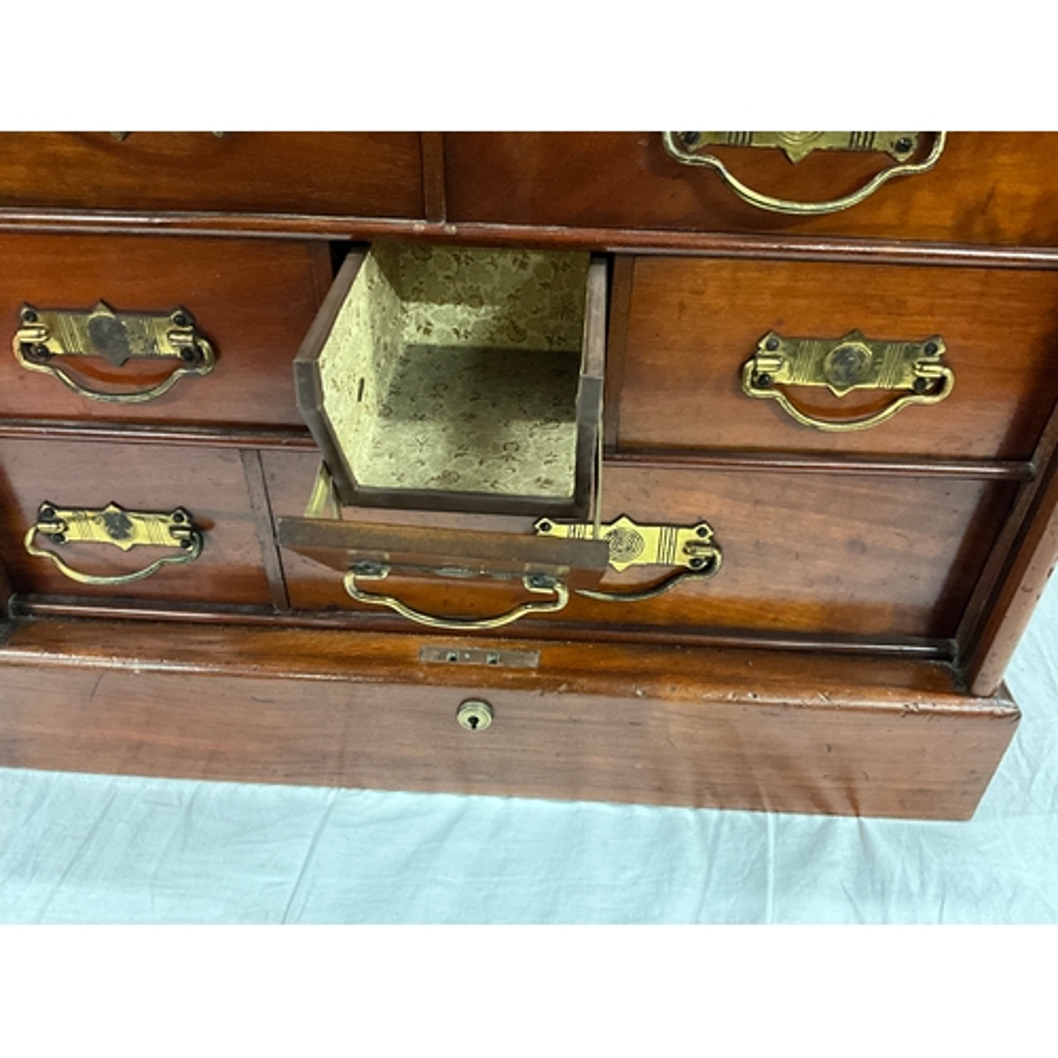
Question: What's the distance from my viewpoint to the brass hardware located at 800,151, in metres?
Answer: The brass hardware located at 800,151 has a depth from the camera of 0.515 metres.

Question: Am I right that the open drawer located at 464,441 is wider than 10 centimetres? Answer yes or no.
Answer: Yes

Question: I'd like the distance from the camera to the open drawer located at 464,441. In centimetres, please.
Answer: From the viewpoint of this photo, the open drawer located at 464,441 is 61.6 centimetres away.

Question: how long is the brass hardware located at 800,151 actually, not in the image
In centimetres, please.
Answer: Taking its longest dimension, the brass hardware located at 800,151 measures about 9.1 centimetres.

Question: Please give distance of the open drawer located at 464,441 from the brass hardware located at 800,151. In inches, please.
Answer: Taking depth into account, the open drawer located at 464,441 and the brass hardware located at 800,151 are 7.2 inches apart.

